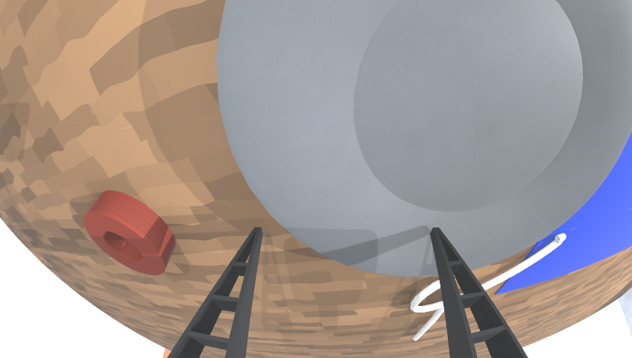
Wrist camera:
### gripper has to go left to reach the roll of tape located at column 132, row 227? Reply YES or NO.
YES.

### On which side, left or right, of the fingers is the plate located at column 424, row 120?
right

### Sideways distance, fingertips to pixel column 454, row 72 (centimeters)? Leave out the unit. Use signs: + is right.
3.0

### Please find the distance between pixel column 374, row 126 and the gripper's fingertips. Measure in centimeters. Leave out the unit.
5.1

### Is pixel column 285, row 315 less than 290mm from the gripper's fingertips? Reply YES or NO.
YES.

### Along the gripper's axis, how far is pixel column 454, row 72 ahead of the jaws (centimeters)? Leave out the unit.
0.8

